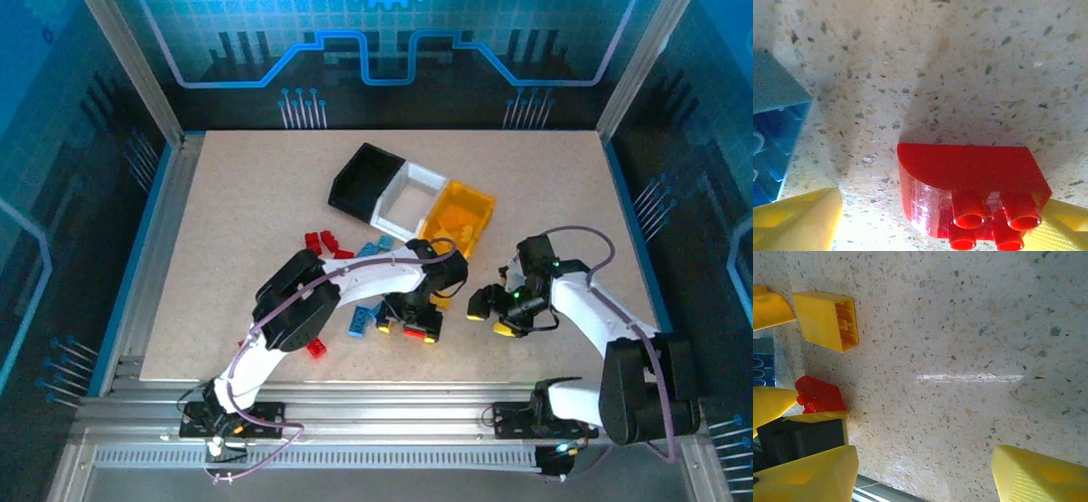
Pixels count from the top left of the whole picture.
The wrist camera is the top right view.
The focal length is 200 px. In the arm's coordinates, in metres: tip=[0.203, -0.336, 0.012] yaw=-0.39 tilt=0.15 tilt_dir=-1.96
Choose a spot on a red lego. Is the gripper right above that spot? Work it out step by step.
Red lego: pixel (968, 191)
Going straight down, the gripper lands at: (923, 198)
Offset right in the image ≈ 0.013 m
Offset up in the image ≈ 0.034 m
Image right, in the arm's axes = (cos(yaw), sin(yaw)) = (cos(-0.39), sin(-0.39)) = (0.925, -0.380)
Image up, in the arm's axes = (-sin(yaw), cos(yaw)) = (0.380, 0.925)
Move = offset right · image right + offset up · image up = 0.013 · (0.925, -0.380) + 0.034 · (0.380, 0.925) = (0.025, 0.027) m
Goal = tip + move = (0.203, -0.336) + (0.025, 0.027) = (0.228, -0.309) m
Length of the move = √(0.025² + 0.027²) = 0.037 m
Lined up (within 0.02 m)? 0.037 ≥ 0.02, so no
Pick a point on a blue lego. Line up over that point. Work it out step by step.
Blue lego: pixel (774, 141)
Going straight down, the gripper lands at: (923, 198)
Offset right in the image ≈ -0.046 m
Offset up in the image ≈ 0.043 m
Image right, in the arm's axes = (cos(yaw), sin(yaw)) = (cos(-0.39), sin(-0.39)) = (0.925, -0.380)
Image up, in the arm's axes = (-sin(yaw), cos(yaw)) = (0.380, 0.925)
Move = offset right · image right + offset up · image up = -0.046 · (0.925, -0.380) + 0.043 · (0.380, 0.925) = (-0.026, 0.057) m
Goal = tip + move = (0.203, -0.336) + (-0.026, 0.057) = (0.177, -0.279) m
Length of the move = √((-0.026)² + 0.057²) = 0.063 m
Lined up before the move (within 0.02 m)? 0.063 ≥ 0.02, so no
